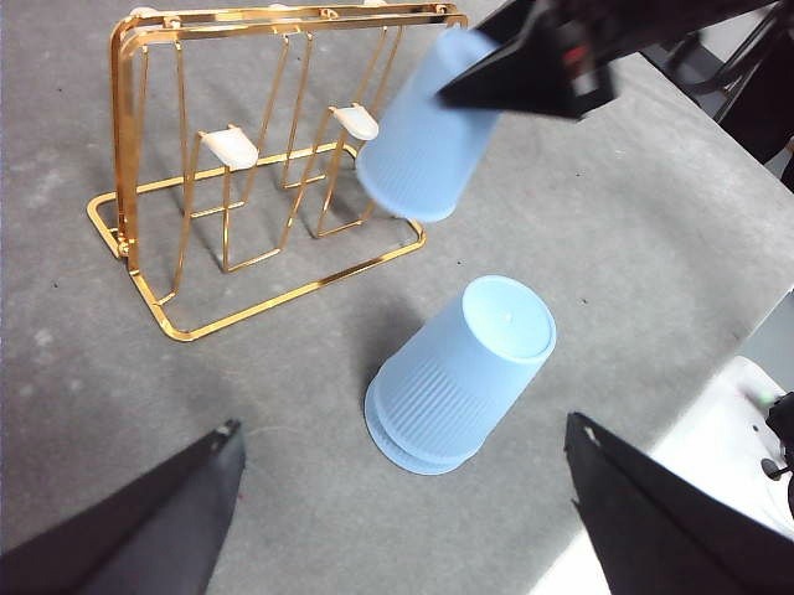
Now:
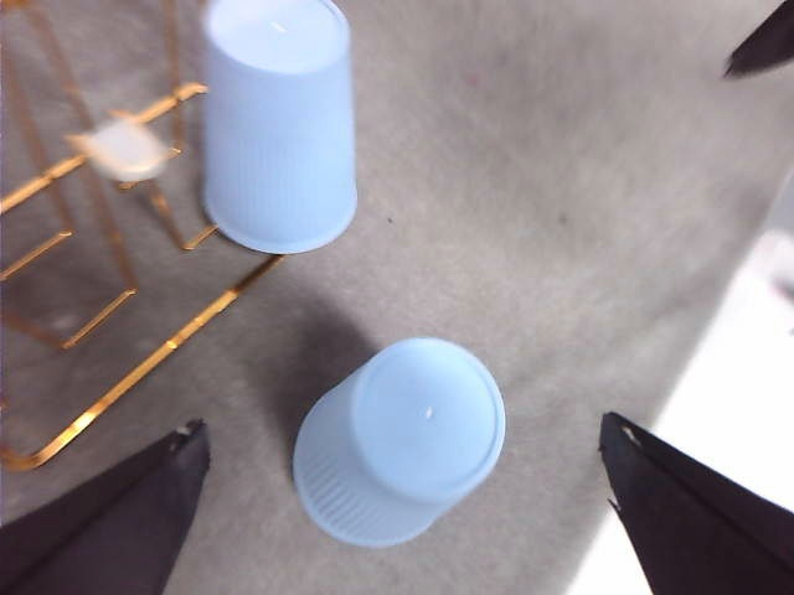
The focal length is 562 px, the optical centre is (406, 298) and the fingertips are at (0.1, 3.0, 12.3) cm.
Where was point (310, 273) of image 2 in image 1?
[398, 279]
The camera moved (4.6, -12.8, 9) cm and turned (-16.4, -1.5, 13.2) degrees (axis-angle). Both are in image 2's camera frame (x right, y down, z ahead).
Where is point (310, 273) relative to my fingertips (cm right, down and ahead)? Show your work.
Same point in image 1: (398, 279)
Lens distortion: small
With the camera's turn undone = (398, 279) rotated by (16.4, 1.5, -13.2) degrees = (389, 114)
Shift in y = 114 - 273 = -159 px
Pixels from centre = 114 - 298 = -184 px
Depth = (focal length * move down - pixels from centre * move ahead) / shift = (562 * (-12.8) - (-184) * 9) / (-159) = (-7193.6 - (-1656)) / (-159) = -5537.6 / (-159) = 34.8 cm
Right of the camera = (x - centre x) * depth / focal length = (310 - 406) * 34.8 / 562 = -5.9 cm
Down from the camera = (y - centre y) * depth / focal length = (273 - 298) * 34.8 / 562 = -1.5 cm
Offset = (right, down, depth) - fingertips = (-5.9, -1.5, 34.8) - (0.1, 3.0, 12.3) = (-6.0, -4.5, 22.5) cm
Between the fingers? no
